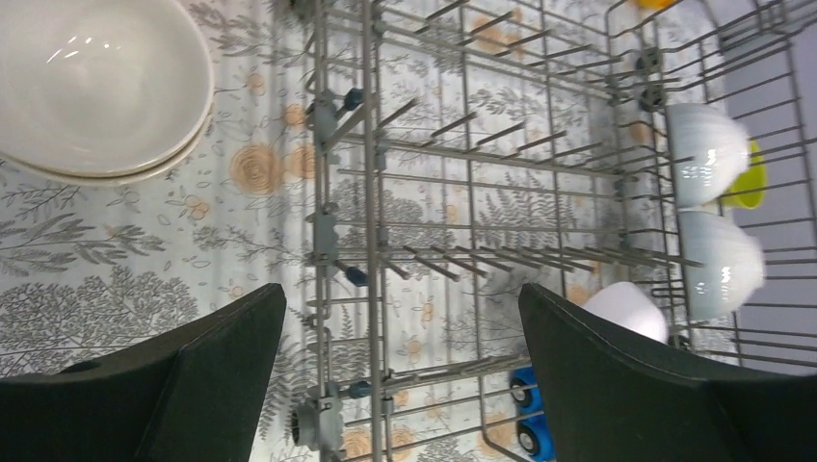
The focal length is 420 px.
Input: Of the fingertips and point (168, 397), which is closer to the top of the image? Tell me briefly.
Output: The fingertips are closer to the top edge than point (168, 397).
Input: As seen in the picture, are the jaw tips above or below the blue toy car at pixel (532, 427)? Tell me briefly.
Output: The jaw tips appear above the blue toy car at pixel (532, 427) in the picture.
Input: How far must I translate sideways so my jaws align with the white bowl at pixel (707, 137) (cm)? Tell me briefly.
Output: From here, 29.9 centimetres to the right.
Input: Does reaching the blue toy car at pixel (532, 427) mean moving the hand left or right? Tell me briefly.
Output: Should be right.
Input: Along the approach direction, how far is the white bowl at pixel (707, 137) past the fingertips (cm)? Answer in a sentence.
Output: That'd be 25.7 centimetres.
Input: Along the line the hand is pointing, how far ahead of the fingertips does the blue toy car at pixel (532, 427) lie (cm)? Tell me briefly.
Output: Roughly 3.3 centimetres.
